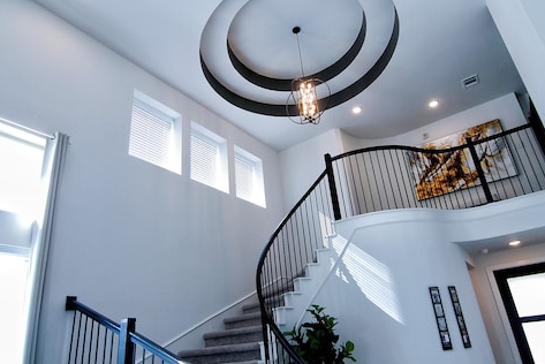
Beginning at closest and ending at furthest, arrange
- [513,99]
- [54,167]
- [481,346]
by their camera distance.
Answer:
[54,167] < [481,346] < [513,99]

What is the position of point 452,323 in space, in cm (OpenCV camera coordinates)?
(218, 171, 411)

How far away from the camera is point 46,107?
3.79 m

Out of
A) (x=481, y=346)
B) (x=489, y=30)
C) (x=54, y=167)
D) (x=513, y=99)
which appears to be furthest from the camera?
(x=513, y=99)

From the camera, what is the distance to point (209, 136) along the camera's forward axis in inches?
241

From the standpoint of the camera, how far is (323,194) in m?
6.68

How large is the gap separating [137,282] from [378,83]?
4.78 meters

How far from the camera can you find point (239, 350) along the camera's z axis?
3.89 m

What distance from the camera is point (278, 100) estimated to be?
6447 millimetres

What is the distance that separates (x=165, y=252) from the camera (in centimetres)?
443

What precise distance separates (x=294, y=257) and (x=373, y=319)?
2.30 meters

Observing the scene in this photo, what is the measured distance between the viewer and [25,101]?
3.63 meters

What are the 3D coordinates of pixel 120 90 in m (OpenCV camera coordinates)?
(-2.04, -1.23, 4.73)

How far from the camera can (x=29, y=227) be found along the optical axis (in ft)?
10.9

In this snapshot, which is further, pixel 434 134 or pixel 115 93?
pixel 434 134

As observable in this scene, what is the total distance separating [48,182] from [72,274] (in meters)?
0.93

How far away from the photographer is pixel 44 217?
3.29m

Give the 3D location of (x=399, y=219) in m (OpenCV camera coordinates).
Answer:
(1.71, 0.51, 4.62)

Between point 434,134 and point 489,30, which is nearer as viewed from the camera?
point 489,30

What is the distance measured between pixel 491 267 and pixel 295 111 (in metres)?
4.30

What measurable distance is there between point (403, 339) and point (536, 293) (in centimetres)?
265

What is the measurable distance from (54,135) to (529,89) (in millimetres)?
4975

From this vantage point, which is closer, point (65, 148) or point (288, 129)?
point (65, 148)
